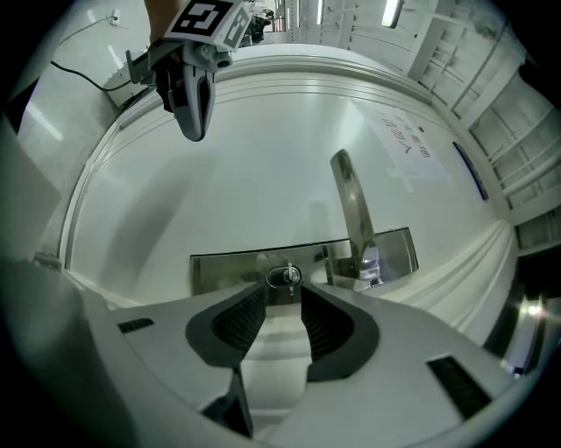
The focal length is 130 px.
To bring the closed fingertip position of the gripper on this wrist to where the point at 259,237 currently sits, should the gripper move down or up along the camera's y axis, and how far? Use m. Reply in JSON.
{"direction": "up", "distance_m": 0.030}

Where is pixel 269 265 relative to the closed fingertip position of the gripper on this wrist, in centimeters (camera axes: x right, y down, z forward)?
(-0.9, 0.2, 5.2)

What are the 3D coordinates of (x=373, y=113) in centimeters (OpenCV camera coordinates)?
(27.1, -32.0, 28.0)

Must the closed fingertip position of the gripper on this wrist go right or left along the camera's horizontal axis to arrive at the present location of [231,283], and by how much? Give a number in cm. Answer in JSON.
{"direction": "left", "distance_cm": 5.7}

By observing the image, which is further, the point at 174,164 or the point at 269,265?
the point at 174,164

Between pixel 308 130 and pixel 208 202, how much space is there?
0.24 m

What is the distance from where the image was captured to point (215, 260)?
0.16 metres

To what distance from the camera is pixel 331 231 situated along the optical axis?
179 mm

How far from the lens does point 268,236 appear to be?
0.18 meters

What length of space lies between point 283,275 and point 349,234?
0.09 metres

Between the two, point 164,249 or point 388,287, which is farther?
point 164,249

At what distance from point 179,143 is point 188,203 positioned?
7.73 inches

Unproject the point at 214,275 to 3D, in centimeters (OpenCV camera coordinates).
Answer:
(-9.0, 7.2, 15.7)

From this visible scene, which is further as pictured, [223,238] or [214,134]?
[214,134]

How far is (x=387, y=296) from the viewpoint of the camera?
0.14 meters

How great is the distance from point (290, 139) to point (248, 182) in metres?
0.12

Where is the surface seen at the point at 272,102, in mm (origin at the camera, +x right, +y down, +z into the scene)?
(-27, -320, 287)

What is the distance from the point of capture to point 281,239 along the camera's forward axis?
177 millimetres

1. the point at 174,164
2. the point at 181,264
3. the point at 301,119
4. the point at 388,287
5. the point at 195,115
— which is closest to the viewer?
the point at 195,115

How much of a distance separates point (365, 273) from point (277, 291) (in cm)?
10.0

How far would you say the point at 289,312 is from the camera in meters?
0.14

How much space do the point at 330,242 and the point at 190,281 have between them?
8.03 inches

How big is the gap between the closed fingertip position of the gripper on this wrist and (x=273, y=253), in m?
0.06

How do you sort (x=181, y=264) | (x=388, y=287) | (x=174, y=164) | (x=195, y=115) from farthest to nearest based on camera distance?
(x=174, y=164), (x=181, y=264), (x=388, y=287), (x=195, y=115)

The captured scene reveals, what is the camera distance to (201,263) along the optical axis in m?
0.16

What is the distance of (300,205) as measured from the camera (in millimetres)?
192

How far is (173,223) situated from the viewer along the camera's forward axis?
187mm
